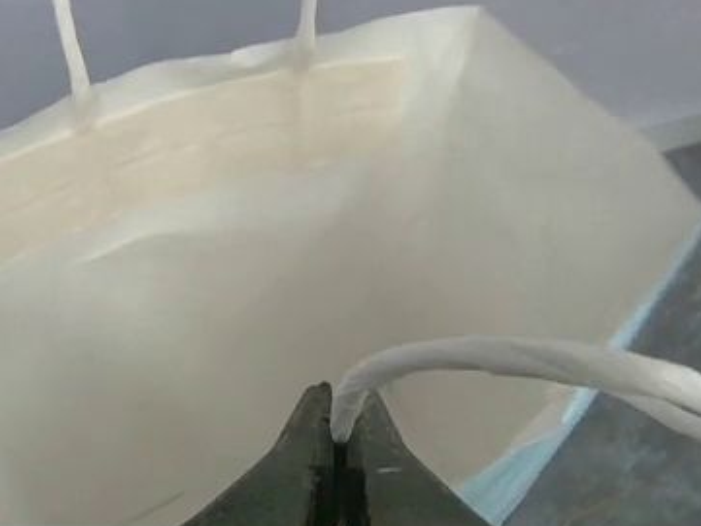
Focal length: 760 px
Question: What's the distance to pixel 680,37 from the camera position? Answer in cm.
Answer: 48.2

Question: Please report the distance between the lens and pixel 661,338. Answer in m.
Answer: 0.496

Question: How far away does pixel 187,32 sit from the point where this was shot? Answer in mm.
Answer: 354

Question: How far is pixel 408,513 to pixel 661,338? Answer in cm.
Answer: 45.8

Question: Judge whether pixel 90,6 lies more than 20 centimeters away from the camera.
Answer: Yes

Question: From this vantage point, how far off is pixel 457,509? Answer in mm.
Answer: 84

